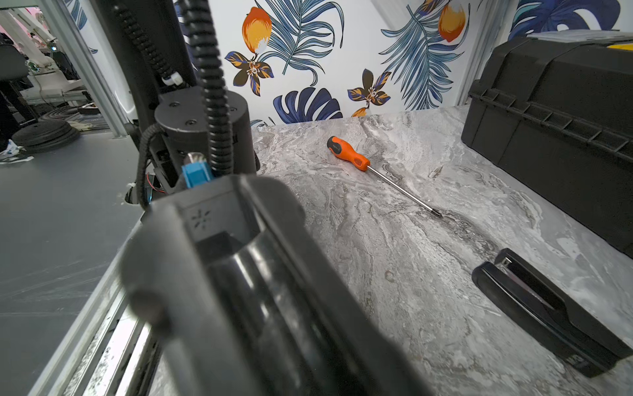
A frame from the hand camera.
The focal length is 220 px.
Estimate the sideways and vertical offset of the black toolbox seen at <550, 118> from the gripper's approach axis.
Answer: 347 millimetres to the right, 36 millimetres up
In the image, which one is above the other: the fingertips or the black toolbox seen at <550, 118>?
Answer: the black toolbox seen at <550, 118>
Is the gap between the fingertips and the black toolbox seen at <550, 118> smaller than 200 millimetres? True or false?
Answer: false
